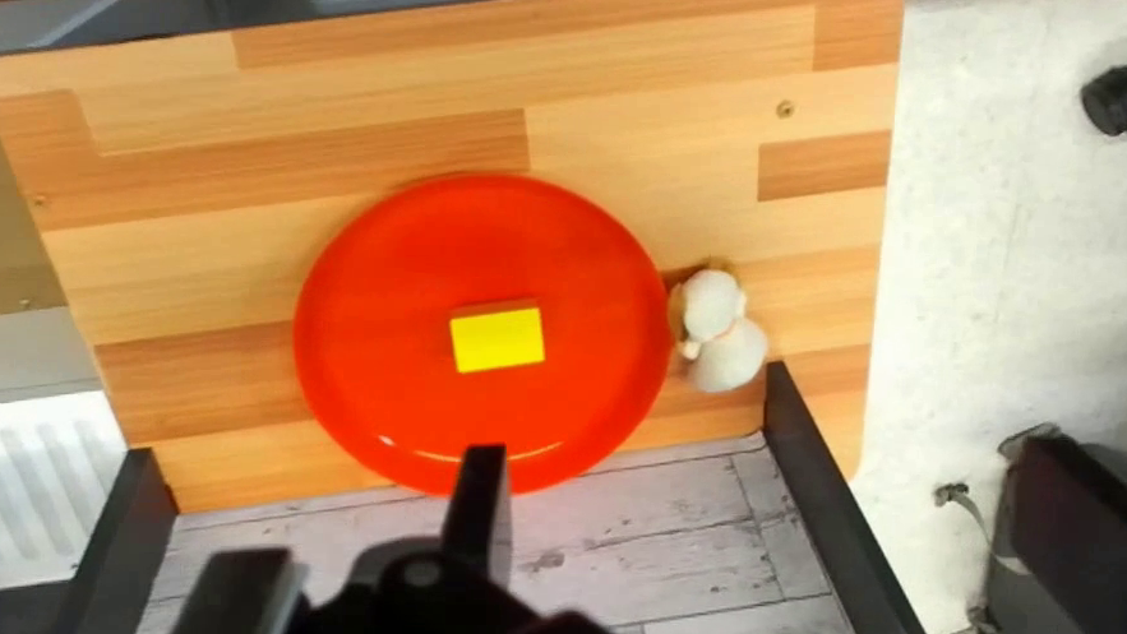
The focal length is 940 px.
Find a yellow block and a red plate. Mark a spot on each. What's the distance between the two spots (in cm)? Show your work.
Yellow block: at (498, 342), depth: about 44.7 cm
Red plate: at (475, 240), depth: about 44.8 cm
Gap across the image: about 5.0 cm
Depth gap = 44.8 - 44.7 = 0.1 cm
Total distance = sqrt(gap across the image^2 + depth gap^2) = sqrt(5.0^2 + 0.1^2) = 5.0 cm
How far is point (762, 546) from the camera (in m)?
0.475
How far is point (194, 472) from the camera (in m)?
0.505
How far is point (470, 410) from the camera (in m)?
0.492
